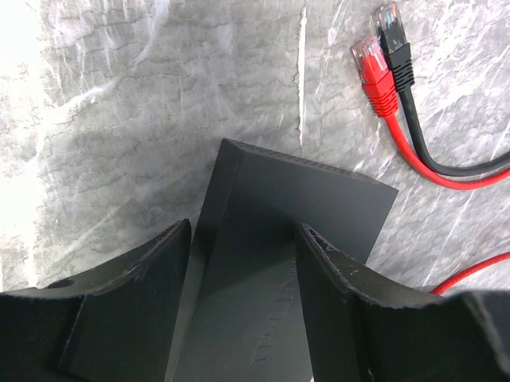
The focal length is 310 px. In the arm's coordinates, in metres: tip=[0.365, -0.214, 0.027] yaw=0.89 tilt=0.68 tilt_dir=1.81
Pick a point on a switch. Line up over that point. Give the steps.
Switch: at (271, 239)
Spot straight below the gripper: (241, 229)
Gap right in the picture: about 0.011 m
Gap up in the picture: about -0.003 m
Picture right, in the arm's axes = (cos(yaw), sin(yaw)) = (cos(0.89), sin(0.89)) = (0.629, 0.777)
Picture up, in the arm's axes = (-sin(yaw), cos(yaw)) = (-0.777, 0.629)
Move = gap right * picture right + gap up * picture up = 0.011 * (0.629, 0.777) + (-0.003) * (-0.777, 0.629) = (0.009, 0.007) m
New position = tip + move = (0.365, -0.214) + (0.009, 0.007) = (0.374, -0.207) m
Distance to move = sqrt(0.009^2 + 0.007^2) = 0.011 m
Already lined up (within 0.02 m)? 0.011 < 0.02, so yes
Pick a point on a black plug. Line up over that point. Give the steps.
Black plug: at (392, 36)
Spot straight below the gripper: (241, 229)
Gap right in the picture: about 0.083 m
Gap up in the picture: about 0.089 m
Picture right, in the arm's axes = (cos(yaw), sin(yaw)) = (cos(0.89), sin(0.89)) = (0.629, 0.777)
Picture up, in the arm's axes = (-sin(yaw), cos(yaw)) = (-0.777, 0.629)
Move = gap right * picture right + gap up * picture up = 0.083 * (0.629, 0.777) + 0.089 * (-0.777, 0.629) = (-0.017, 0.120) m
New position = tip + move = (0.365, -0.214) + (-0.017, 0.120) = (0.348, -0.094) m
Distance to move = sqrt((-0.017)^2 + 0.120^2) = 0.121 m
Already lined up (within 0.02 m)? 0.121 >= 0.02, so no
